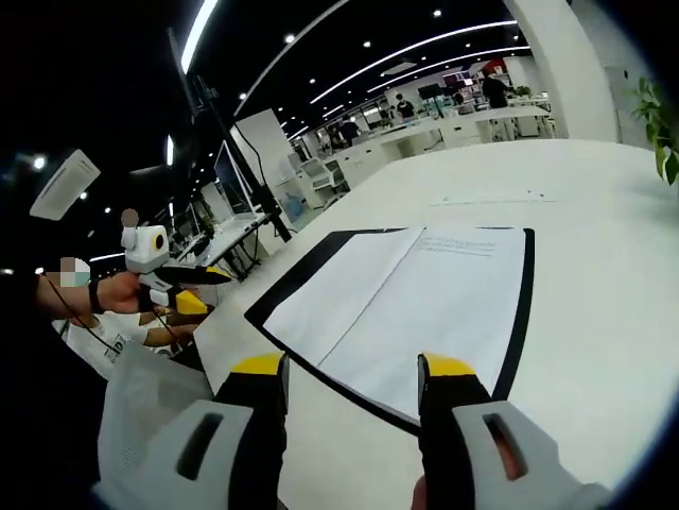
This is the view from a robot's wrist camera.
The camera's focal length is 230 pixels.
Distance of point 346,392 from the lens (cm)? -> about 21.1cm
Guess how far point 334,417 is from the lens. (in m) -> about 0.190m
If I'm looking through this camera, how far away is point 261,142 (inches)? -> about 154.1in
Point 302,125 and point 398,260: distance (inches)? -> about 233.3in
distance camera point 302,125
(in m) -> about 4.993m
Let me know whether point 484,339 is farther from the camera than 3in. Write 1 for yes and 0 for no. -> 1
